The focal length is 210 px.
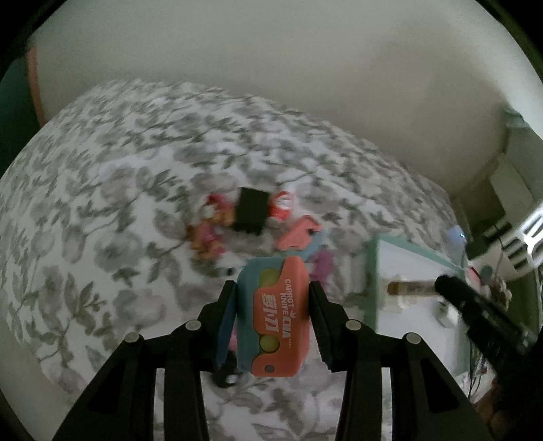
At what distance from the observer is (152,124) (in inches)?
12.70

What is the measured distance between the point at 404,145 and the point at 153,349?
679mm

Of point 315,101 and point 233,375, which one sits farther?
point 315,101

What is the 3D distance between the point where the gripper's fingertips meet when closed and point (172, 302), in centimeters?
13.1

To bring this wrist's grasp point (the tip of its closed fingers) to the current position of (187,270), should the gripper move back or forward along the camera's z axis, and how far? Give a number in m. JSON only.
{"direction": "forward", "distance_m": 0.089}

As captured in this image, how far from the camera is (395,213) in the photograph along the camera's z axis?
14.10 inches

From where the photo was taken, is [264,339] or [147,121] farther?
[147,121]

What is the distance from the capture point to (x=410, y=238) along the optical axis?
1.112 ft

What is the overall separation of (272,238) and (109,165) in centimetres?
29.2

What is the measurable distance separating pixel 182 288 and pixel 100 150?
0.311 meters

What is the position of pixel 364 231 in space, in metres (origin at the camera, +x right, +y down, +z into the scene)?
(0.152, -0.003, 0.314)

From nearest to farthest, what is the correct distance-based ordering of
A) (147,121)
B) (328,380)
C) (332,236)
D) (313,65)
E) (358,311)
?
(328,380), (358,311), (332,236), (147,121), (313,65)

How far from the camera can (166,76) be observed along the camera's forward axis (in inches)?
17.09

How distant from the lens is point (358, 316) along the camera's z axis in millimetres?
242

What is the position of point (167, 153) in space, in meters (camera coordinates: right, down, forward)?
(-0.164, -0.128, 0.287)

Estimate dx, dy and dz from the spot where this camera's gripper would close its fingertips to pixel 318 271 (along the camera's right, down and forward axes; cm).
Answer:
(6.0, 1.4, 12.3)

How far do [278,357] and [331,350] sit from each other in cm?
3.9

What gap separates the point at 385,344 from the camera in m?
0.066

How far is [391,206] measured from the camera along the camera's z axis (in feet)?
1.194

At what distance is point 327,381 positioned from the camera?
192mm

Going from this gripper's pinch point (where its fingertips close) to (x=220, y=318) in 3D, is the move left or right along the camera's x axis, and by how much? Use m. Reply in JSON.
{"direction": "left", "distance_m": 0.022}

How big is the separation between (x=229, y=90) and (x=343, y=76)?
0.294 m

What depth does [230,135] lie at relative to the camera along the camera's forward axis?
1.138 feet

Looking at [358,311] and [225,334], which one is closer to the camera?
[225,334]

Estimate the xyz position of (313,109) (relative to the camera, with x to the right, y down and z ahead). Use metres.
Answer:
(0.114, -0.330, 0.477)

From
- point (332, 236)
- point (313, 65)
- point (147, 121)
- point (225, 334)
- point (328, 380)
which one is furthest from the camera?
point (313, 65)

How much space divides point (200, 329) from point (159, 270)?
168 millimetres
